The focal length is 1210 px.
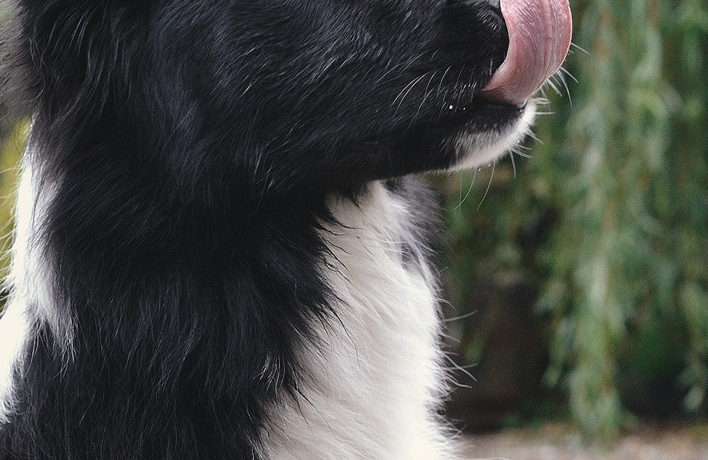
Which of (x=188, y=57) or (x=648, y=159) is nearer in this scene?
(x=188, y=57)

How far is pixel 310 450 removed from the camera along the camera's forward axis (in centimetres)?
193

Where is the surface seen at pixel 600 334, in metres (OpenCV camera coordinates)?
(0.93, 0.39, 4.59)

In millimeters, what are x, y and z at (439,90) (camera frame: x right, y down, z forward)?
(132, -214, 1861)

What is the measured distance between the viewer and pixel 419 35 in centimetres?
189

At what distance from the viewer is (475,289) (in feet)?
21.7

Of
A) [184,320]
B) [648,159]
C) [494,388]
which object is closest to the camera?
[184,320]

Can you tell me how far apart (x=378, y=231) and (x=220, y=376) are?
1.29ft

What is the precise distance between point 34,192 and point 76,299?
0.22 meters

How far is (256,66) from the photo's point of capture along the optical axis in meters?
1.90

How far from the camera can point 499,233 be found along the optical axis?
618cm

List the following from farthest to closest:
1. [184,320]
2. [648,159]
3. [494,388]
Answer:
[494,388] → [648,159] → [184,320]

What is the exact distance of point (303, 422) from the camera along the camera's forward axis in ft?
6.36

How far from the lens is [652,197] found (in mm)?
5410

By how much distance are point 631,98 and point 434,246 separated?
2.19 metres

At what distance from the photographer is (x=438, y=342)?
90.6 inches

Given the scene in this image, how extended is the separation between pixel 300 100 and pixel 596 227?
9.52ft

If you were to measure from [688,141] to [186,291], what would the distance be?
4.02 metres

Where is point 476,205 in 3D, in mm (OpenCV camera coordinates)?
(635, -127, 6303)

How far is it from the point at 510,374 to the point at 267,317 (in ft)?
16.5

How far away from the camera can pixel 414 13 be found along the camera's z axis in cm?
191

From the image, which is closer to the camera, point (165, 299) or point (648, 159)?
point (165, 299)
